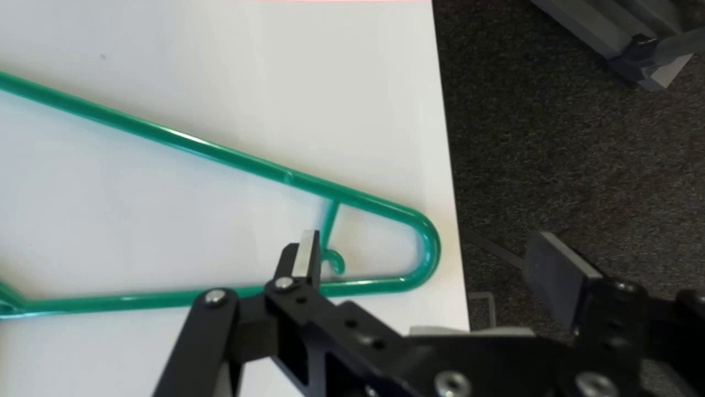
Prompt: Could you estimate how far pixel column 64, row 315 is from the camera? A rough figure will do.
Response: 9in.

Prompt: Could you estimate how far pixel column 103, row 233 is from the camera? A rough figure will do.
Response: 8in.

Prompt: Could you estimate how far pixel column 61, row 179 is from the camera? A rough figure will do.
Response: 8in.

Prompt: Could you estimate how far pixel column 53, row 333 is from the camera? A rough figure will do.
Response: 9in.

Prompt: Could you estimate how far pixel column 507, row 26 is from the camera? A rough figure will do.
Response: 35in.

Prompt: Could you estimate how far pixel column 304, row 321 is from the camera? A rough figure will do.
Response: 4in.

